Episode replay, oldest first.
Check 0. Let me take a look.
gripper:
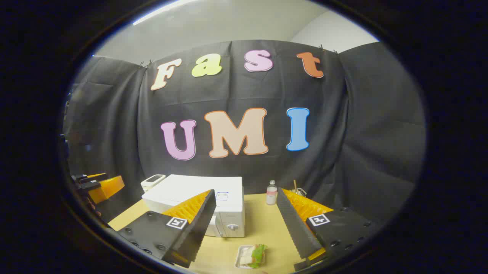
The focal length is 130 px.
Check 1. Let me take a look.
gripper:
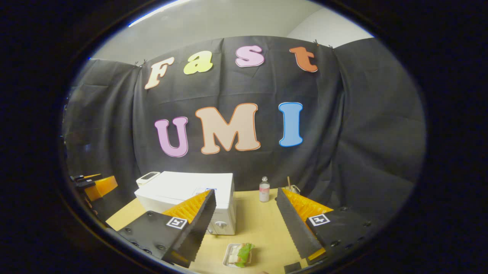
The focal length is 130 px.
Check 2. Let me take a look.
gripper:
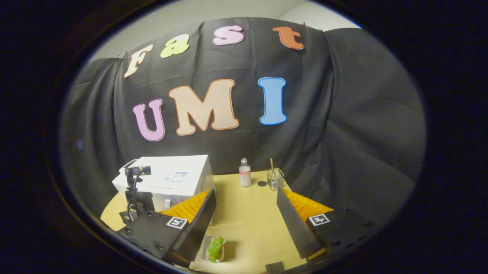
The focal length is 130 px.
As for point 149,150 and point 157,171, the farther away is point 149,150.
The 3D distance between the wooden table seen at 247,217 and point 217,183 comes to 326 millimetres.
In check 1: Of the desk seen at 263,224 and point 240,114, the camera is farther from point 240,114.
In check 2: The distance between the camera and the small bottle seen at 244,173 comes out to 610 millimetres.
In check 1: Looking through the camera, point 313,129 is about 689 millimetres away.
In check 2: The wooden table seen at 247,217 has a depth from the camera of 432 millimetres.
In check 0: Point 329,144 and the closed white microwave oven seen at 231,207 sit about 770 millimetres from each other.
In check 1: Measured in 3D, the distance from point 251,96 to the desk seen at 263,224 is 789 millimetres.
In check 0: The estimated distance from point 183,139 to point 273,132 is 579 millimetres.
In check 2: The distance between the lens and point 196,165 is 448 millimetres.
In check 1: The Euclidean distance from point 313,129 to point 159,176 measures 967 millimetres.
